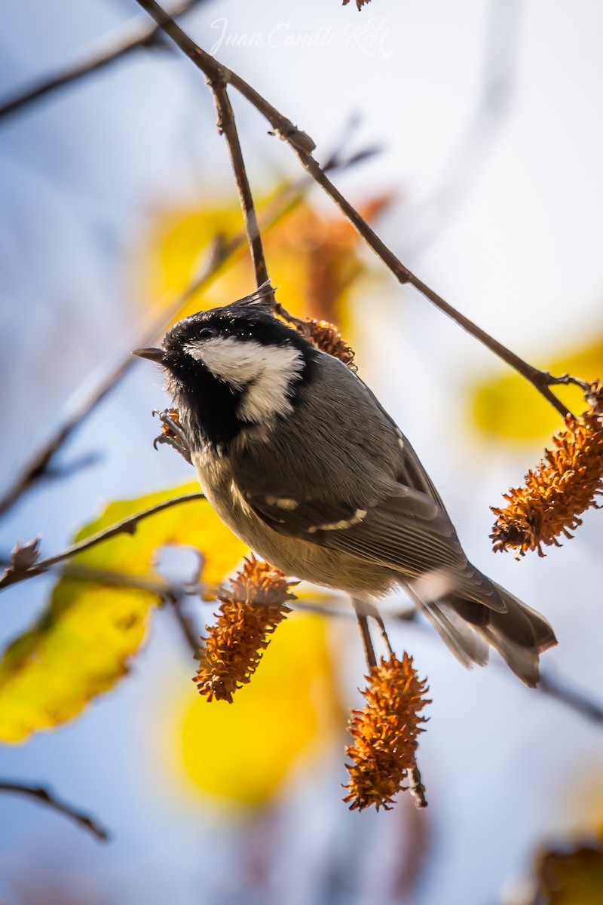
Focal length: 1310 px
Which one is more in the foreground, the spot at pixel [240, 315] or the bare branch at pixel [240, 179]?
bare branch at pixel [240, 179]
Now find how far the bare branch at pixel [240, 179] is from the spot at pixel [240, 315]. Use millimetres. Roughly is fine.
40
what depth is the small bird perched at
Use millimetres. Roughly is fine.
267
Which is at less depth: the spot at pixel [329, 501] or the spot at pixel [360, 722]?
spot at pixel [360, 722]
Give an estimate of the distance between the small bird perched at pixel [330, 480] and the spot at pixel [329, 501]. Use millimetres. Roughly is fine.
4
For this image, determine the depth of the spot at pixel [368, 562]. Use millimetres. Roughly is fine.
272
